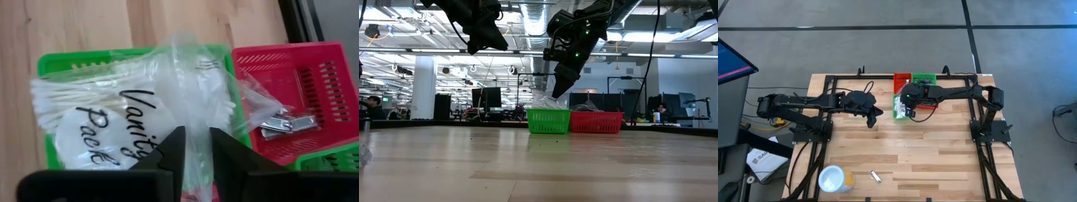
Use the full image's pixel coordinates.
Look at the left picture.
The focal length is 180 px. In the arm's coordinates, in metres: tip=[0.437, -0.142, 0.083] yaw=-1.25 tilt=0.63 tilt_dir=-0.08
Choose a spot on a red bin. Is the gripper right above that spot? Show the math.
Red bin: at (303, 96)
Spot straight below the gripper: (194, 133)
Gap right in the image ≈ 0.194 m
Gap up in the image ≈ 0.057 m
Image right, in the arm's axes = (cos(yaw), sin(yaw)) = (cos(-1.25), sin(-1.25)) = (0.315, -0.949)
Image up, in the arm's axes = (-sin(yaw), cos(yaw)) = (0.949, 0.315)
Move = gap right × image right + gap up × image up = 0.194 × (0.315, -0.949) + 0.057 × (0.949, 0.315) = (0.115, -0.166) m
Target = tip + move = (0.437, -0.142) + (0.115, -0.166) = (0.552, -0.308) m
Distance to move = √(0.115² + (-0.166)²) = 0.202 m
Lined up (within 0.02 m)? 0.202 ≥ 0.02, so no
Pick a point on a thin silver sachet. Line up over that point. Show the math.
Thin silver sachet: at (286, 124)
Spot straight below the gripper: (194, 133)
Gap right in the image ≈ 0.144 m
Gap up in the image ≈ 0.014 m
Image right, in the arm's axes = (cos(yaw), sin(yaw)) = (cos(-1.25), sin(-1.25)) = (0.315, -0.949)
Image up, in the arm's axes = (-sin(yaw), cos(yaw)) = (0.949, 0.315)
Move = gap right × image right + gap up × image up = 0.144 × (0.315, -0.949) + 0.014 × (0.949, 0.315) = (0.059, -0.132) m
Target = tip + move = (0.437, -0.142) + (0.059, -0.132) = (0.496, -0.274) m
Distance to move = √(0.059² + (-0.132)²) = 0.145 m
Already lined up (within 0.02 m)? 0.145 ≥ 0.02, so no
